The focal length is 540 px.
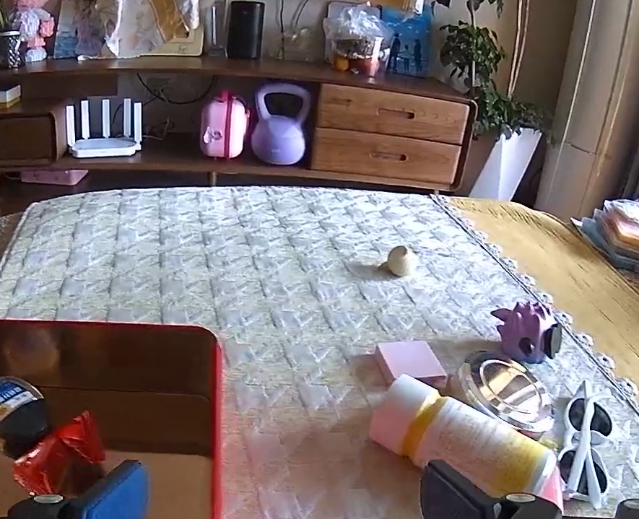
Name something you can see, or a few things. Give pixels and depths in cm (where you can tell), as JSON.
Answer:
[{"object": "red wrapped candy", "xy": [60, 453], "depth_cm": 24.6}, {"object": "blue label", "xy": [13, 411], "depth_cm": 26.7}, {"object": "red tin", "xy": [211, 436]}]

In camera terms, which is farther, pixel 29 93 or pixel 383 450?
pixel 29 93

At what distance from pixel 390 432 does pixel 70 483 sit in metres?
0.182

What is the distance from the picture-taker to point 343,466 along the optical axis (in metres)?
0.302

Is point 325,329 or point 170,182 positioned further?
point 170,182

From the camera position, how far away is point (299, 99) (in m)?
1.727

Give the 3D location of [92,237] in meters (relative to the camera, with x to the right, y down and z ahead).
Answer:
(-0.223, -0.027, 0.503)

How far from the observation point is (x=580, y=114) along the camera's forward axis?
1.772 m

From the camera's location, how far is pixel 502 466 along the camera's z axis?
0.267 m

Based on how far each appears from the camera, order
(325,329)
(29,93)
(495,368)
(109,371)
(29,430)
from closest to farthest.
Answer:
(29,430)
(109,371)
(495,368)
(325,329)
(29,93)

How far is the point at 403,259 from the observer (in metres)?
0.511

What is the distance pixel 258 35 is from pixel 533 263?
4.976ft

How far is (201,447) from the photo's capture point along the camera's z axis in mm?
293

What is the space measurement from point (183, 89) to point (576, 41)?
1.460m

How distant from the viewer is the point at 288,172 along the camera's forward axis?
5.765 feet

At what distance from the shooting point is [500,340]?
1.381ft

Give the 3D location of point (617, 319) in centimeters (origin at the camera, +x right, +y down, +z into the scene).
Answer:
(32.5, 5.4, 52.2)

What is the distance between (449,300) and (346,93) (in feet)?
4.293
